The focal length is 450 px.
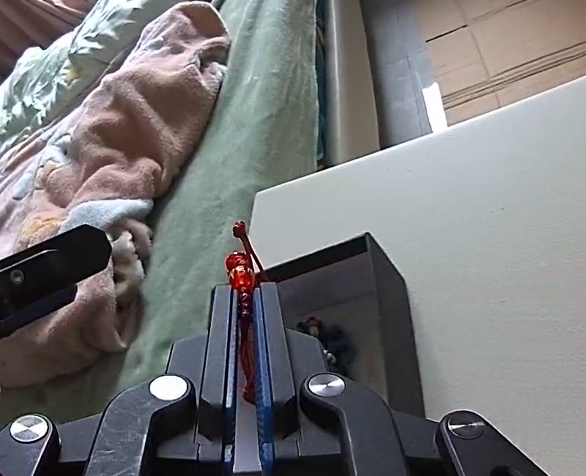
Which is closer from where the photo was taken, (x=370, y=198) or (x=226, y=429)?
(x=226, y=429)

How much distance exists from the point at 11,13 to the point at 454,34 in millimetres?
1903

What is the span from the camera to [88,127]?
50.7 centimetres

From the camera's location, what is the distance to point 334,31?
0.824 m

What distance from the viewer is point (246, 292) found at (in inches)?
4.87

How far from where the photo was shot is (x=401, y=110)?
1.003 m

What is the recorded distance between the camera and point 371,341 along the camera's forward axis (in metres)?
0.256

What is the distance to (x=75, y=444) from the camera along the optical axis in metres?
0.069

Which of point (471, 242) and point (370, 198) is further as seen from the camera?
point (370, 198)

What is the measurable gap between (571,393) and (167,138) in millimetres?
455

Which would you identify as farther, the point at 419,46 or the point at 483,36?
the point at 419,46

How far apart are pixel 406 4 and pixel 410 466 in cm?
139.4

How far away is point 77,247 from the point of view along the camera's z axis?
14.9 centimetres

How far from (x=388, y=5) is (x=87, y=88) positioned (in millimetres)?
947

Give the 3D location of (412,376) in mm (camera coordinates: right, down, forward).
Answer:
(62, 71, 218)

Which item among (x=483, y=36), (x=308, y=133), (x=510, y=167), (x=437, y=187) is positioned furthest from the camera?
(x=483, y=36)

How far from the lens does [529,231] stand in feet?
0.780

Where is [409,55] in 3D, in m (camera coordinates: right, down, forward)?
(0.315, -0.464, 1.081)

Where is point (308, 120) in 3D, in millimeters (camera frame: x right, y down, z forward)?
(21, -147, 556)

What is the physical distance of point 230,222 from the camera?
0.399m

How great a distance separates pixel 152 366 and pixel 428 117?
0.817m

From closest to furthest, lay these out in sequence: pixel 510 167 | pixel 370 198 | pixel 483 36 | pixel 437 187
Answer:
1. pixel 510 167
2. pixel 437 187
3. pixel 370 198
4. pixel 483 36

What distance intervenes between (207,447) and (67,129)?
0.585 m
